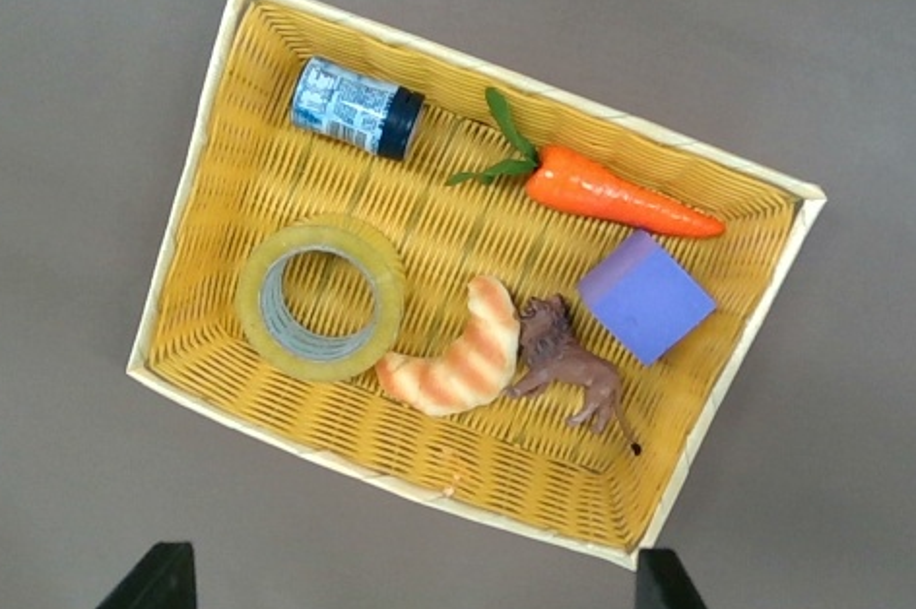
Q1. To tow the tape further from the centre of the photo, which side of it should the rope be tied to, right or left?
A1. left

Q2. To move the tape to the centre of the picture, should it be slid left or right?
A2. right

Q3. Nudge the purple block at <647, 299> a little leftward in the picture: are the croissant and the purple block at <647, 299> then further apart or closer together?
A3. closer together

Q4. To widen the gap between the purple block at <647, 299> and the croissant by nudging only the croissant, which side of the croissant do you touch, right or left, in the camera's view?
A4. right

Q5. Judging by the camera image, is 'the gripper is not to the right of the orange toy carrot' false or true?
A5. true

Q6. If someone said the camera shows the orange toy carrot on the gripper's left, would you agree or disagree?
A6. disagree

